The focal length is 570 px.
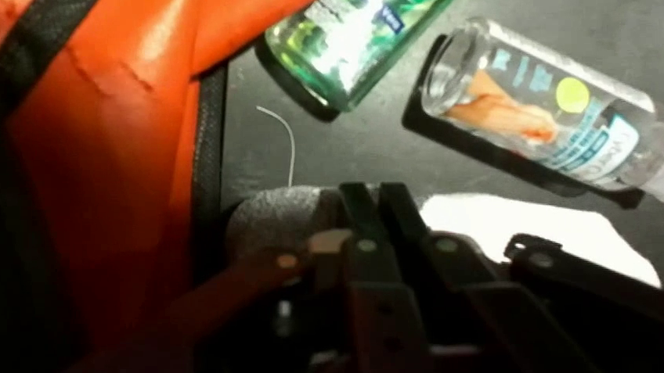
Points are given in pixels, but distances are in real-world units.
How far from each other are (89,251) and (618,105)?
16.3 cm

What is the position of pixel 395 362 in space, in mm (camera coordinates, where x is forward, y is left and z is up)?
(86, -9, -26)

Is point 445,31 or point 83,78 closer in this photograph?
point 83,78

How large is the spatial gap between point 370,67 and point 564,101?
0.060m

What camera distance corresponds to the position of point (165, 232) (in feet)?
0.548

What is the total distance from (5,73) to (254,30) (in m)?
0.069

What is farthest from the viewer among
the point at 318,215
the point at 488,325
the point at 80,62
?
the point at 318,215

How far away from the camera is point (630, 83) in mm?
224

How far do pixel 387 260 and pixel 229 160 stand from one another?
90 mm

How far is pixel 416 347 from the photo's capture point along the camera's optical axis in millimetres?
91

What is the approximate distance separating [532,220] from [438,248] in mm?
83

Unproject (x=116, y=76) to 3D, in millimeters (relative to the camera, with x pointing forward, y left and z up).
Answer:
(147, 58, 29)

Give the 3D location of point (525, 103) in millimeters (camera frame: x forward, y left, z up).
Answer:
(180, -58, 25)

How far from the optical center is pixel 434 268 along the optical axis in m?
0.126

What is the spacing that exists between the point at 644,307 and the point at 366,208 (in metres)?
0.064

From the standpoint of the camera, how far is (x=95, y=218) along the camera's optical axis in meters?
0.147

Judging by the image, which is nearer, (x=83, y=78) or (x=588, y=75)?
(x=83, y=78)

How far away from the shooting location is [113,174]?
149 millimetres

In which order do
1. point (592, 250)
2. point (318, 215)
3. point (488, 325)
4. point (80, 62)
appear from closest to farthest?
1. point (488, 325)
2. point (80, 62)
3. point (318, 215)
4. point (592, 250)

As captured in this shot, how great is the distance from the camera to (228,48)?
16.7 cm

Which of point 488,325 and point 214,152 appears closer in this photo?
point 488,325

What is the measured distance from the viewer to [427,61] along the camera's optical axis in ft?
0.683

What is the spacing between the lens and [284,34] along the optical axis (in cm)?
17.8
